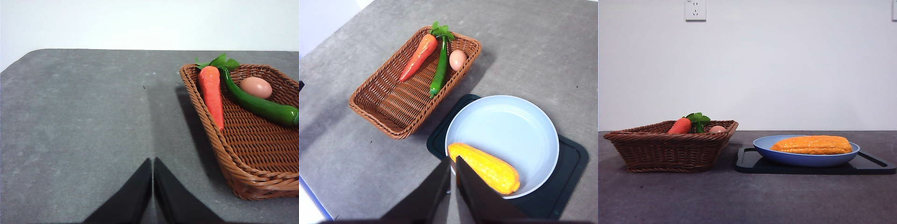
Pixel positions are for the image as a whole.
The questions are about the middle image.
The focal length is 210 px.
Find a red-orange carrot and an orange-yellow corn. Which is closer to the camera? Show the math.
Red-orange carrot: pixel (418, 56), depth ≈ 52.3 cm
Orange-yellow corn: pixel (485, 167), depth ≈ 34.3 cm
Comparison: 34.3 < 52.3
Answer: orange-yellow corn
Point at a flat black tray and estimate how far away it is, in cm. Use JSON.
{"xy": [570, 164], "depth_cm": 36.0}
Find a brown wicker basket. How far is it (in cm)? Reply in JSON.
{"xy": [387, 93], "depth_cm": 53.2}
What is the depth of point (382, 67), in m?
0.52
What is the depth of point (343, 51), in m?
0.69
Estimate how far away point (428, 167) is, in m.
0.42
